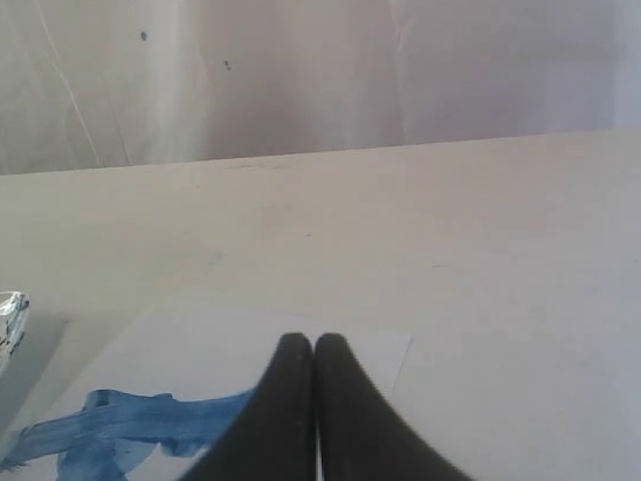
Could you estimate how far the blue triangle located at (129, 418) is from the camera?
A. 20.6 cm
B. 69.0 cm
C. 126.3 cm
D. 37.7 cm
D
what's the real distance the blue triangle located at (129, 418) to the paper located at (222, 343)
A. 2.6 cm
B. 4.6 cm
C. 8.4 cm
C
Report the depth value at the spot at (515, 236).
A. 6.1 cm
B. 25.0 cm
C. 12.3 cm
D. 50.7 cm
D
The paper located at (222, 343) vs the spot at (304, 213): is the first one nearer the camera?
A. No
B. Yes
B
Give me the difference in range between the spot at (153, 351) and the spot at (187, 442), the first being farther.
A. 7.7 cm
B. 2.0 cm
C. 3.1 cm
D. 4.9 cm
A
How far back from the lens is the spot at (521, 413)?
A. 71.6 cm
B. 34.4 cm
B
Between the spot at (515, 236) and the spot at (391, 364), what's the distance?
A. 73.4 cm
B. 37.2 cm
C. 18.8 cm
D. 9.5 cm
C
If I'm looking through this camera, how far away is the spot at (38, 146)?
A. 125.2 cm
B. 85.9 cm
B
